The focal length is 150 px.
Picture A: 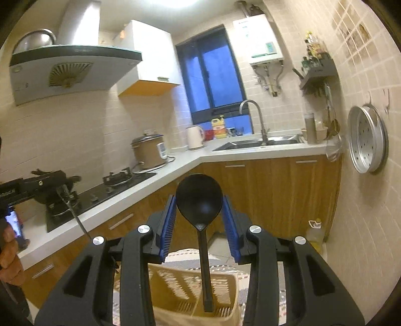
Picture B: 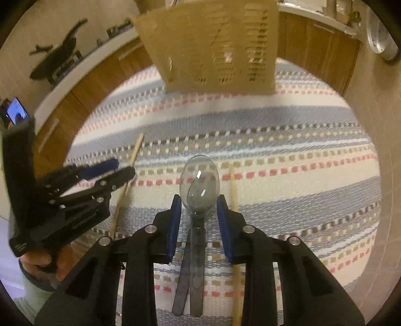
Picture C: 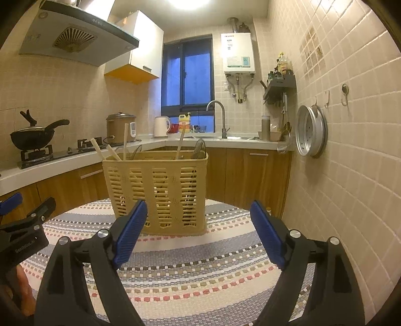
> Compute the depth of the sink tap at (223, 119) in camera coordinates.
150.2 cm, roughly.
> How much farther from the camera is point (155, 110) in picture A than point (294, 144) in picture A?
It's 68.5 cm farther away.
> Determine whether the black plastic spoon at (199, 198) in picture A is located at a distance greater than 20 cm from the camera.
No.
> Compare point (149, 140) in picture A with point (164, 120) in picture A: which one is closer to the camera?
The nearer one is point (149, 140) in picture A.
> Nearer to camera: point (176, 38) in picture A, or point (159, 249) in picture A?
Point (159, 249) in picture A sits closer.
